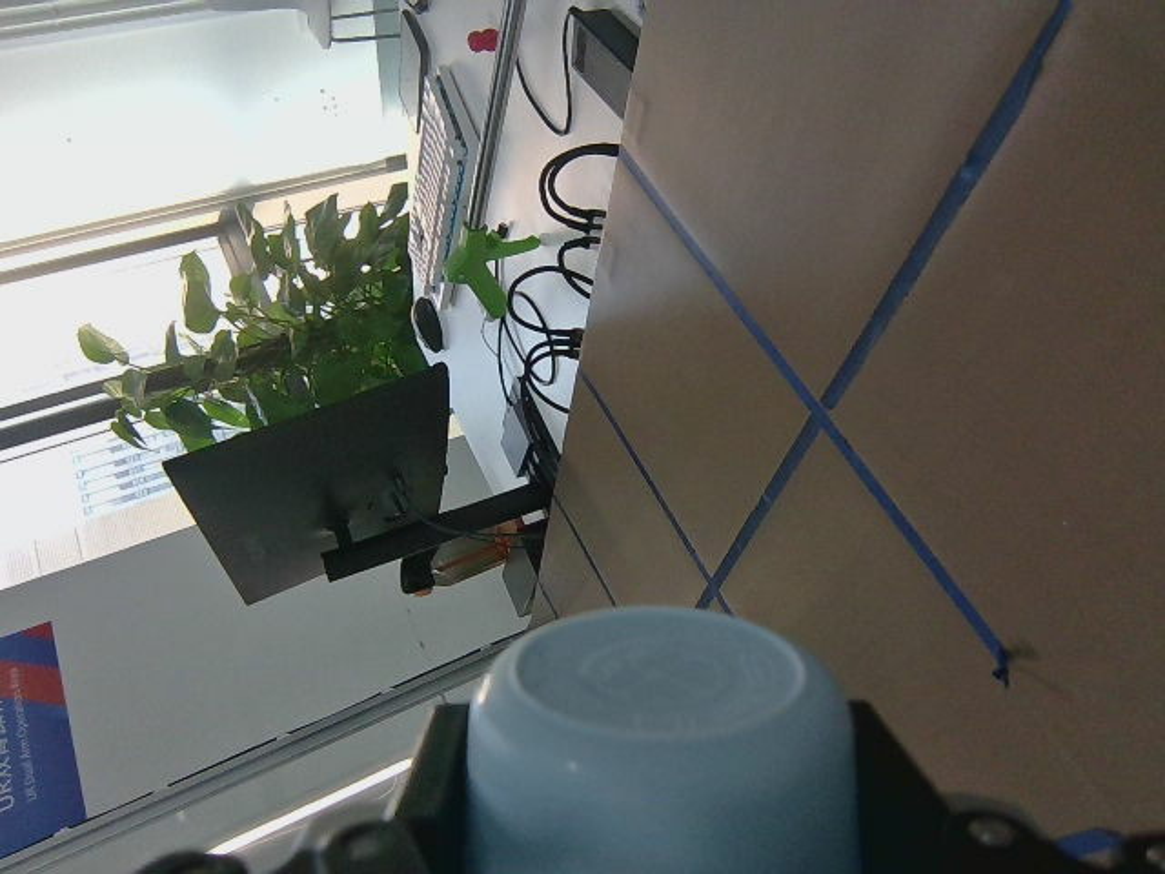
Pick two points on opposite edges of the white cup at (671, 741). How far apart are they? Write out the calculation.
Real size ≈ 5.5 cm
Opposite edges: (468, 741), (850, 741)
Apparent size = 850 − 468 = 382 px
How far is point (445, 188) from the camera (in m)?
1.108
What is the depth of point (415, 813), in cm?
11.6
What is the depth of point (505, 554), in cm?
135.6
